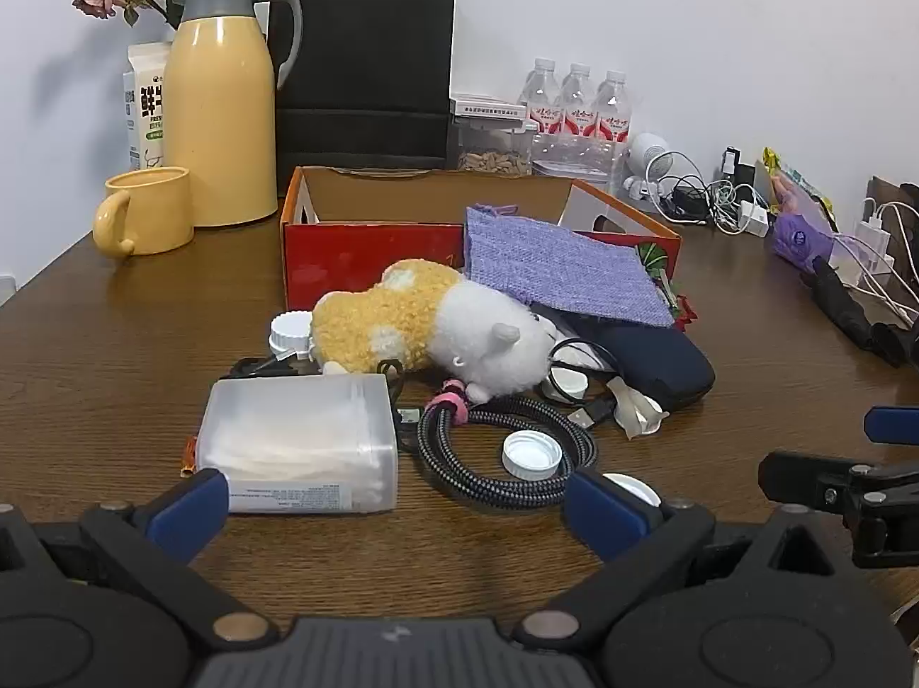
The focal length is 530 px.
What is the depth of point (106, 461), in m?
0.242
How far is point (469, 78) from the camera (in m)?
0.759
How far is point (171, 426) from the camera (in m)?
0.271
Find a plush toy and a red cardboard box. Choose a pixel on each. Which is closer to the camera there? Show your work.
Plush toy: pixel (422, 315), depth ≈ 29.4 cm
Red cardboard box: pixel (348, 226), depth ≈ 36.0 cm
Comparison: 29.4 < 36.0
Closer: plush toy
